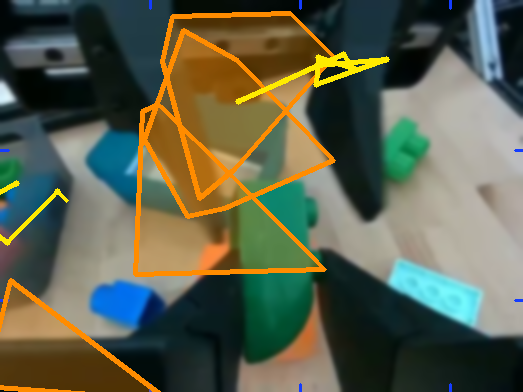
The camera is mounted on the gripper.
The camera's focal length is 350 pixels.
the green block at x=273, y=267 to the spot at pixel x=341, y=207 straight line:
26.9 cm
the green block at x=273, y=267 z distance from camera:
9.5 cm
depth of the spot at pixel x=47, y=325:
31.6 cm
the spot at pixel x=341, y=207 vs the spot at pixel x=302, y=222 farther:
The spot at pixel x=341, y=207
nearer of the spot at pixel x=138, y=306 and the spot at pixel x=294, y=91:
The spot at pixel x=138, y=306
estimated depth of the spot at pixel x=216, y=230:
9.5 cm
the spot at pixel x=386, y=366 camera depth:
6.3 cm
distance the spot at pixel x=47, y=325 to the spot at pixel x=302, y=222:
32.2 cm
